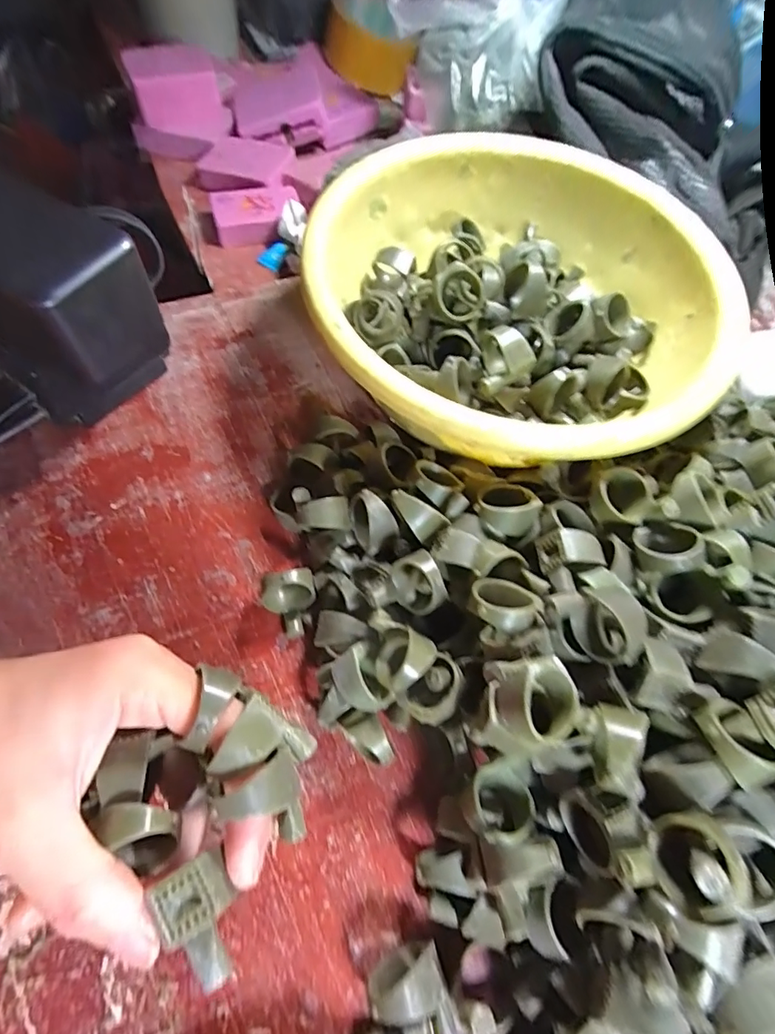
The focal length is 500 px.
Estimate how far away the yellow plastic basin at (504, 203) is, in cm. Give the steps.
Opposite edges: (301, 294), (747, 294)
True span ≈ 25.7 cm
Span in pixels = 747 - 301 = 446 px
Distance = focal length × true span / span in pixels = 500 × 25.7 / 446 = 28.8 cm
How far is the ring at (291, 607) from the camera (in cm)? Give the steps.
Opposite edges: (290, 569), (290, 638)
True span ≈ 3.2 cm
Span in pixels = 638 - 569 = 69 px
Distance = focal length × true span / span in pixels = 500 × 3.2 / 69 = 23.2 cm
